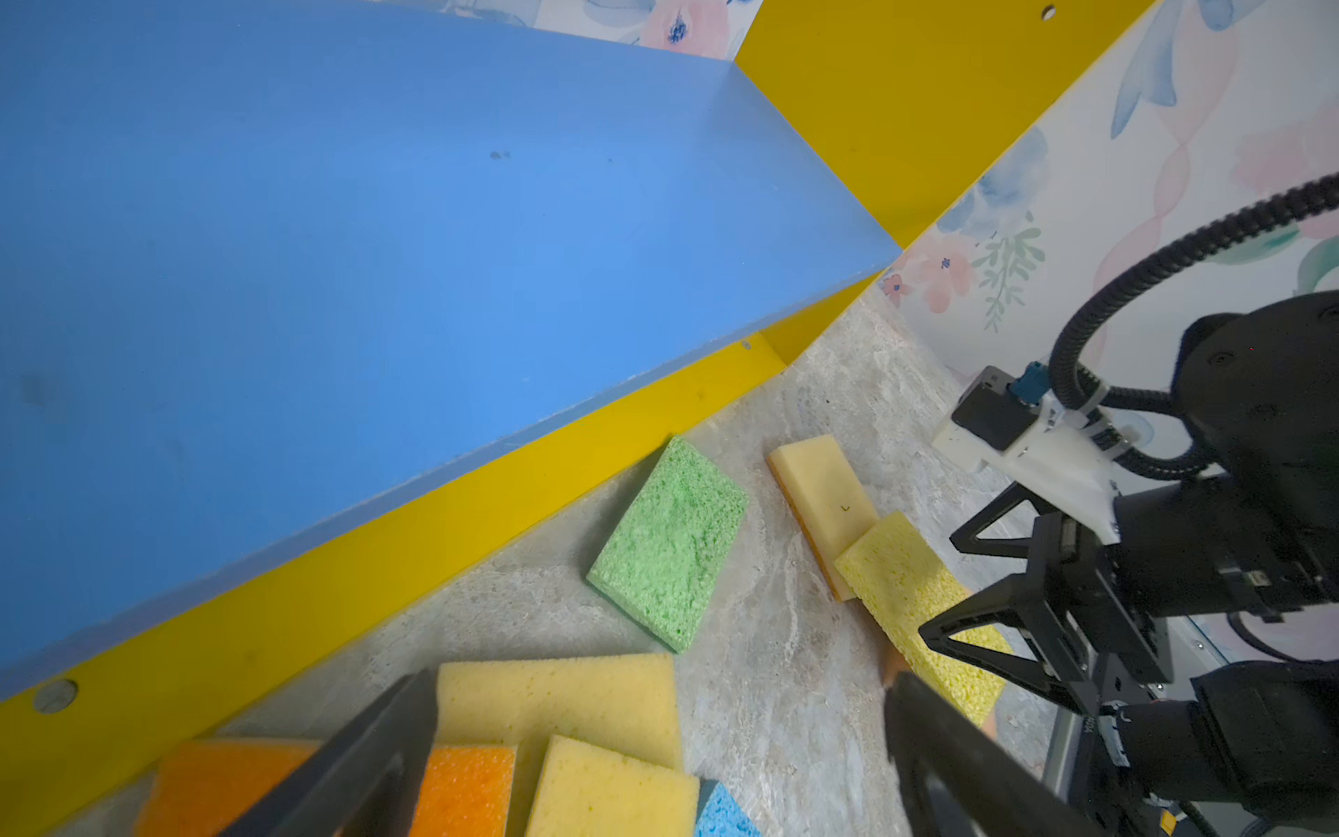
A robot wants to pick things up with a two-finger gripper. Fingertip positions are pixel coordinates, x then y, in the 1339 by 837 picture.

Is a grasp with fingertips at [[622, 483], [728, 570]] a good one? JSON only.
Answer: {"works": true}

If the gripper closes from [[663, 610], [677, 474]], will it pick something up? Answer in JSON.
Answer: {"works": false, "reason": "too_narrow"}

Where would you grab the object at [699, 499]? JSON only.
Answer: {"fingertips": [[616, 491], [724, 580]]}

